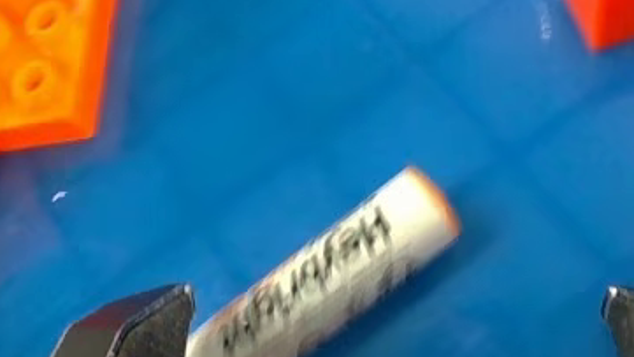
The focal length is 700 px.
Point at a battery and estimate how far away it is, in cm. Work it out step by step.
Pixel: (403, 227)
Edges: (294, 256), (345, 323)
Size in pixels = √((345 - 294)² + (323 - 256)²) = 84 px
True size ≈ 1.4 cm
Depth = focal length · true size / size in pixels = 700 · 1.4 / 84 = 11.7 cm
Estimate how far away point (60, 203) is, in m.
0.150
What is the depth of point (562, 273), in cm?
11.1
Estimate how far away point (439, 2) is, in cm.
14.2
